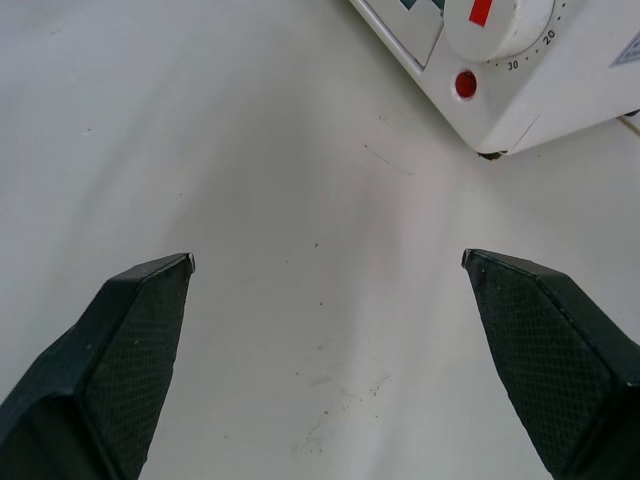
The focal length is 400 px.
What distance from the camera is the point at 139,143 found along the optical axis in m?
0.179

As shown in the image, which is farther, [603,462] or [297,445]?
[297,445]

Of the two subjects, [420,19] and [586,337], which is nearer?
[586,337]

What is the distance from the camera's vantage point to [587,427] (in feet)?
0.198

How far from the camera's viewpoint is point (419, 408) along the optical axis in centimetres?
15.2

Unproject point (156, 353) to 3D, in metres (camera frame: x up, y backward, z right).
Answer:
(-0.022, -0.077, -0.031)

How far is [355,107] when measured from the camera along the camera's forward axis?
0.220m

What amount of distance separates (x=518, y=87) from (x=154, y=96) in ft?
0.546

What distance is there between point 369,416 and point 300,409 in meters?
0.027

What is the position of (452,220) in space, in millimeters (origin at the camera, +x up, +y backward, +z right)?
(10, -200, 70)

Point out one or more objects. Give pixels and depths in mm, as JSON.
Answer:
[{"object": "white knob", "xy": [497, 22], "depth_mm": 140}]

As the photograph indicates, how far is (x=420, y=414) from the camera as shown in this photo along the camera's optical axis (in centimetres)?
15.0

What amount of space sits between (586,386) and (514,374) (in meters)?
0.019

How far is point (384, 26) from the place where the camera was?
208mm

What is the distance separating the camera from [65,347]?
6.0 centimetres

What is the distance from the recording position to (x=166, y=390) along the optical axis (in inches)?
3.19

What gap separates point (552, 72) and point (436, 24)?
0.186 feet

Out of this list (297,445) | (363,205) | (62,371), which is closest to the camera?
(62,371)
